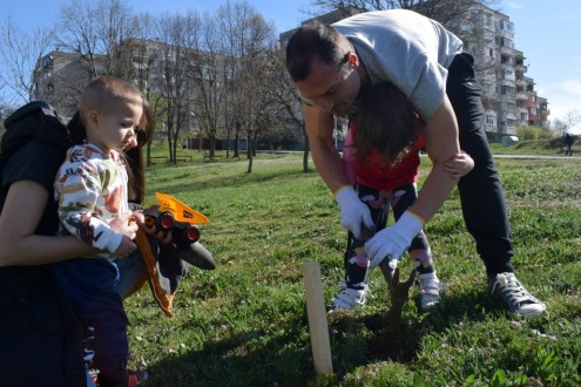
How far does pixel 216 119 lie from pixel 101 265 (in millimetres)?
48337

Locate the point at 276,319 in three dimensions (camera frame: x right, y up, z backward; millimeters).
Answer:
(-87, -784, -3451)

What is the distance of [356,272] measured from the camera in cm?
345

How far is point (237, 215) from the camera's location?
35.1 ft

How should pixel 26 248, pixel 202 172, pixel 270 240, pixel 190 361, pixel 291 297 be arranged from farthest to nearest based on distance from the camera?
pixel 202 172
pixel 270 240
pixel 291 297
pixel 190 361
pixel 26 248

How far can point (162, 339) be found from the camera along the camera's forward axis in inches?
132

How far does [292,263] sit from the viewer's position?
506 cm

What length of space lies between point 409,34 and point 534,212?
3.65 meters

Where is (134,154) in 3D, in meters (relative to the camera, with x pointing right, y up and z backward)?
(-0.86, 0.22, -3.07)

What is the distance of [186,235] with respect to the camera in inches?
114

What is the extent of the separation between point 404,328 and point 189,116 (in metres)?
52.1

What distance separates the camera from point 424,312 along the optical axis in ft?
10.4

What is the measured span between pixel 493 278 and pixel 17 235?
2504 mm

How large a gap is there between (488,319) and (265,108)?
30.3 meters

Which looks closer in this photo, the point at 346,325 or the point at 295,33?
the point at 295,33

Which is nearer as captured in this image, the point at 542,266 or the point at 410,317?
the point at 410,317

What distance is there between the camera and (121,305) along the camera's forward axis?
2.59 metres

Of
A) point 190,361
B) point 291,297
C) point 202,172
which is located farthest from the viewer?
point 202,172

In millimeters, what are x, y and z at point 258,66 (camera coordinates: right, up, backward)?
(-1915, 7707, -33487)

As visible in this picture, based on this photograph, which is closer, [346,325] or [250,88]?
[346,325]

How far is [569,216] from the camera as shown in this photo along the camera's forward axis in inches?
207

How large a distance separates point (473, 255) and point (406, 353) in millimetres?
1931

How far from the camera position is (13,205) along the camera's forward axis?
220 cm
